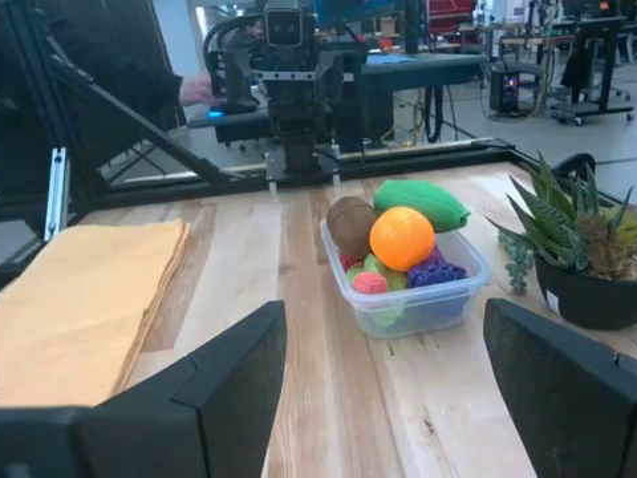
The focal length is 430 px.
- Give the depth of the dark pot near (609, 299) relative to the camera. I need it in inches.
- 11.8 inches
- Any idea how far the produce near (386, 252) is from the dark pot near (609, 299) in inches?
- 6.6 inches
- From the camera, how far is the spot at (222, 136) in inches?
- 43.0 inches
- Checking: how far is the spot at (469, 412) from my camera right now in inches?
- 10.9 inches
